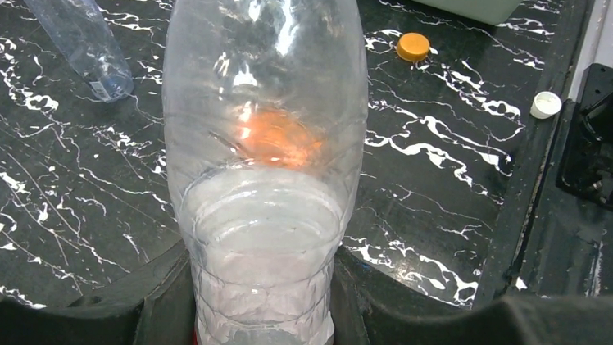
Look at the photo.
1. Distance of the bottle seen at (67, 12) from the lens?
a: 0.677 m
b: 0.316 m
b
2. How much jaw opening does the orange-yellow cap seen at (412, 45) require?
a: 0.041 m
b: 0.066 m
a
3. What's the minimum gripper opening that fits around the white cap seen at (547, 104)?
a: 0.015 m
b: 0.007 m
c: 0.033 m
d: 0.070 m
c
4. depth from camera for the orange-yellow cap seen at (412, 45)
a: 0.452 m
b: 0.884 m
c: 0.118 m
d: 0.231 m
a
